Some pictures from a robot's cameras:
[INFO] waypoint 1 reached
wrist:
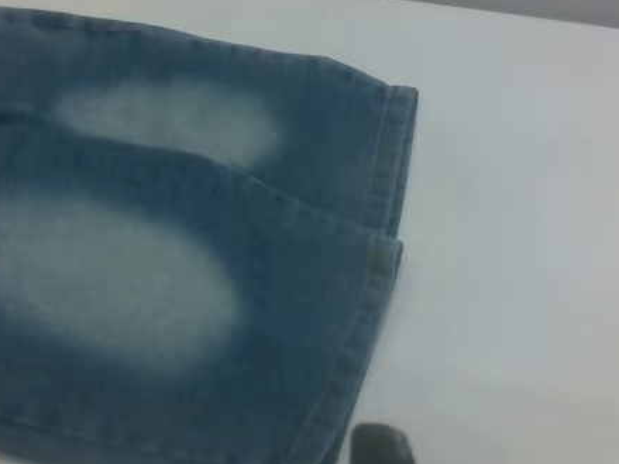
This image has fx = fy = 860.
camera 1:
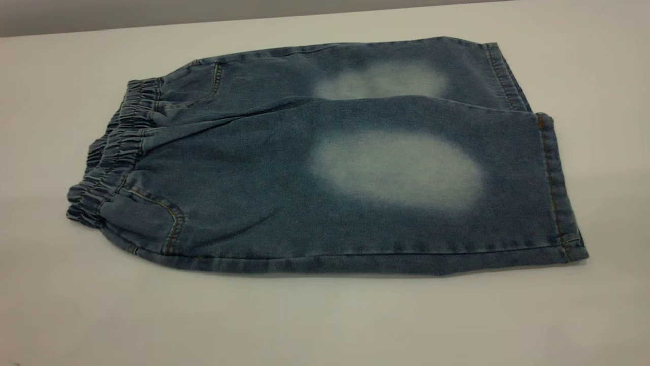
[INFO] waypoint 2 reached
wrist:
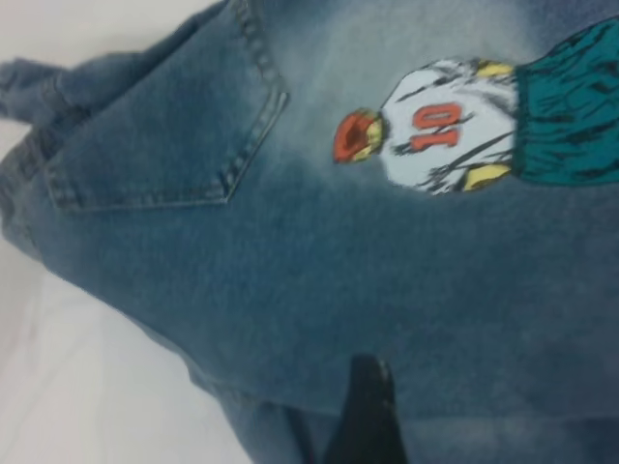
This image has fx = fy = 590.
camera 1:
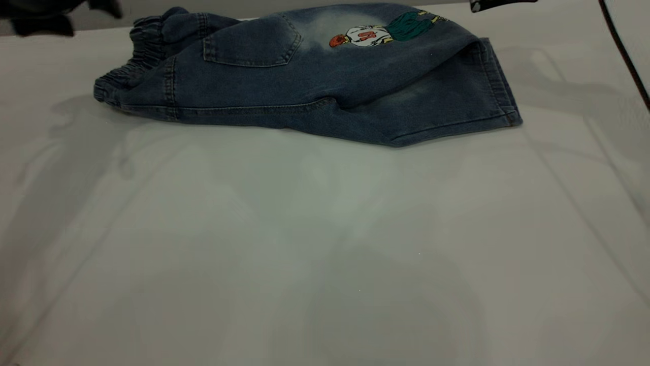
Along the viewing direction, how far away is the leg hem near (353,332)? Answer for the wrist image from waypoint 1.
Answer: 52.8 centimetres, roughly.
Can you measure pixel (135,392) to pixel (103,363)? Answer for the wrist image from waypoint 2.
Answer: Looks like 4.0 centimetres.
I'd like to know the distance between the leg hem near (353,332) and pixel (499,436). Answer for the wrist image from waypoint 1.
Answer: About 10.4 centimetres, straight-line.
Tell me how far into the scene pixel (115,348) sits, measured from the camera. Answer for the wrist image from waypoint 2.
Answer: I'd estimate 38.3 centimetres.
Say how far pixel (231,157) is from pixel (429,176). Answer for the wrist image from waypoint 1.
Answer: ~14.4 centimetres
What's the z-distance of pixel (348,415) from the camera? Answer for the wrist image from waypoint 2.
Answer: Estimated at 9.6 centimetres.
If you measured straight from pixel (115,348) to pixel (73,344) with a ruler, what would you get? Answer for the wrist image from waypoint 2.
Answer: Roughly 4.4 centimetres in a straight line.
